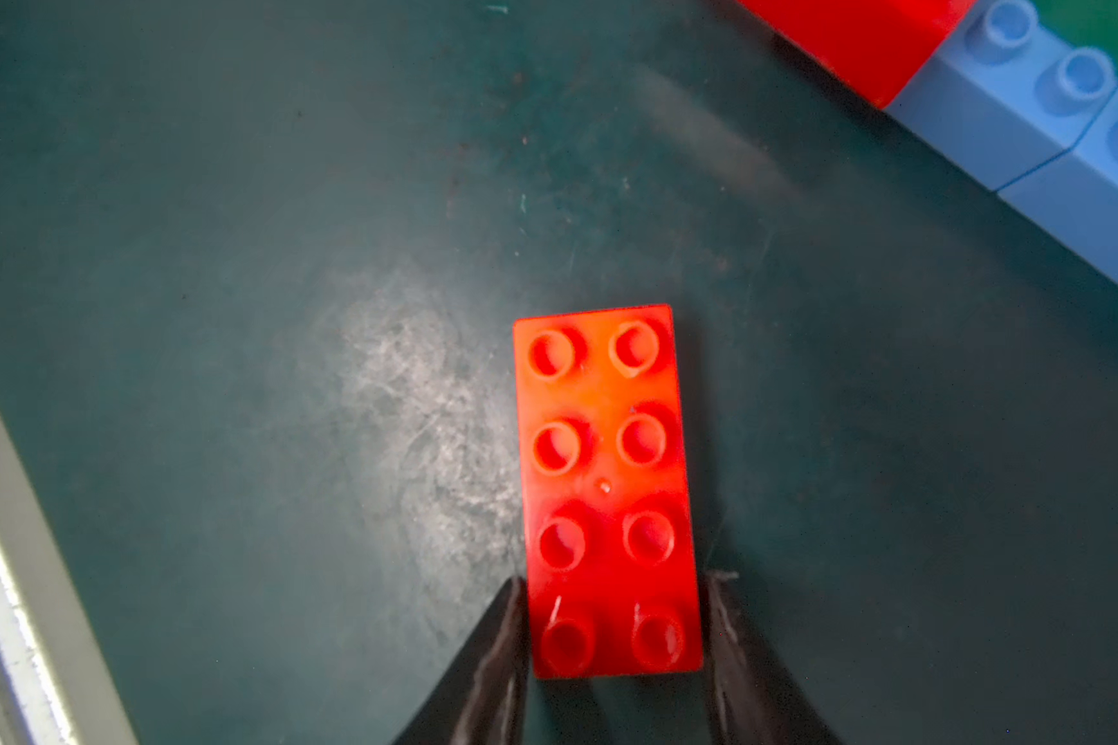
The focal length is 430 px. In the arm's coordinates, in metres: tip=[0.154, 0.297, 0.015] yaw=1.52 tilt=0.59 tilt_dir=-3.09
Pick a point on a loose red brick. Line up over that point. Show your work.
Loose red brick: pixel (606, 493)
Where the gripper would land: (599, 606)
Error right in the picture ≈ 0.003 m
Error up in the picture ≈ 0.024 m
Picture right, in the arm's axes = (cos(yaw), sin(yaw)) = (cos(1.52), sin(1.52)) = (0.051, 0.999)
Picture up, in the arm's axes = (-sin(yaw), cos(yaw)) = (-0.999, 0.051)
Move = error right × picture right + error up × picture up = 0.003 × (0.051, 0.999) + 0.024 × (-0.999, 0.051) = (-0.024, 0.004) m
Target = tip + move = (0.154, 0.297) + (-0.024, 0.004) = (0.130, 0.301) m
Distance to move = √((-0.024)² + 0.004²) = 0.024 m
Lined up already (within 0.02 m)? 0.024 ≥ 0.02, so no
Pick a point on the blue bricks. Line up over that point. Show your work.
Blue bricks: pixel (1084, 150)
Where the gripper would land: (599, 606)
Error right in the picture ≈ 0.096 m
Error up in the picture ≈ 0.088 m
Picture right, in the arm's axes = (cos(yaw), sin(yaw)) = (cos(1.52), sin(1.52)) = (0.051, 0.999)
Picture up, in the arm's axes = (-sin(yaw), cos(yaw)) = (-0.999, 0.051)
Move = error right × picture right + error up × picture up = 0.096 × (0.051, 0.999) + 0.088 × (-0.999, 0.051) = (-0.083, 0.100) m
Target = tip + move = (0.154, 0.297) + (-0.083, 0.100) = (0.071, 0.397) m
Distance to move = √((-0.083)² + 0.100²) = 0.130 m
Lined up already (within 0.02 m)? 0.130 ≥ 0.02, so no
